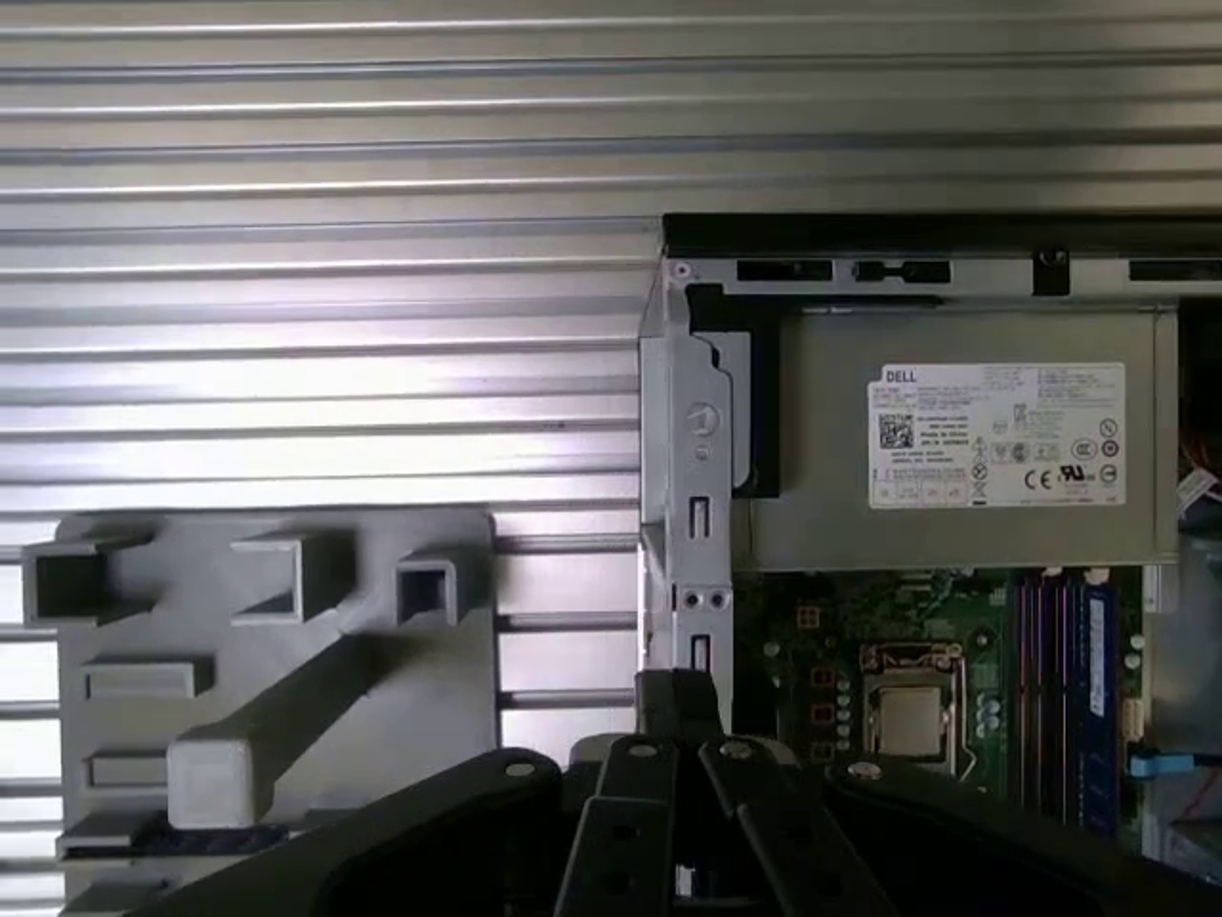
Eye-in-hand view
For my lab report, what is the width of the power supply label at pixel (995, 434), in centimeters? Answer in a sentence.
For the power supply label at pixel (995, 434), the width is 4.1 cm.
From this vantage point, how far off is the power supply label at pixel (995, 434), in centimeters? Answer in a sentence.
Along the camera's viewing axis, the power supply label at pixel (995, 434) is 22.3 cm out.
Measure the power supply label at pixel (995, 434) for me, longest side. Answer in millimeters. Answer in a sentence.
The overall length of the power supply label at pixel (995, 434) works out to 78 mm.
